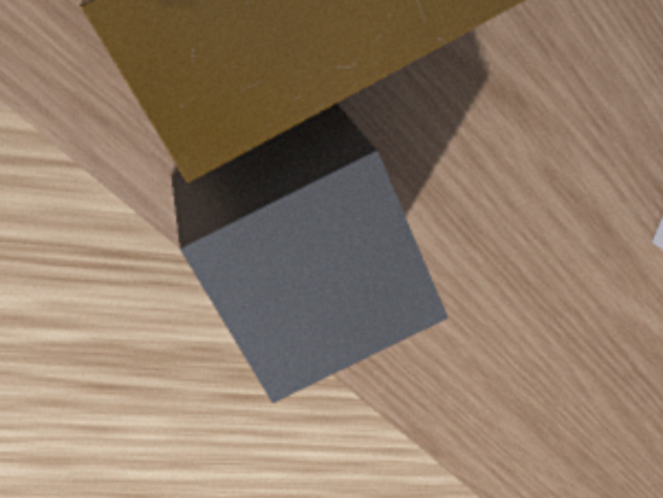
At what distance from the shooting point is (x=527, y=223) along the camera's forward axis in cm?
26.0

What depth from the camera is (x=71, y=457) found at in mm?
261

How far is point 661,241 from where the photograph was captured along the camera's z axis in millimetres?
268

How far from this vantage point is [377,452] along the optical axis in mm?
288

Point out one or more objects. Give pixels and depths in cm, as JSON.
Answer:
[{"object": "block", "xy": [307, 254], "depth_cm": 19.1}]

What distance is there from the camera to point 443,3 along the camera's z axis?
0.176 meters

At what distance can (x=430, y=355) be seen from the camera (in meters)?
0.274

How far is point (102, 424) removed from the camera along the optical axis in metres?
0.258

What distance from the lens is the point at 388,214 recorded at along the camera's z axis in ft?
0.629
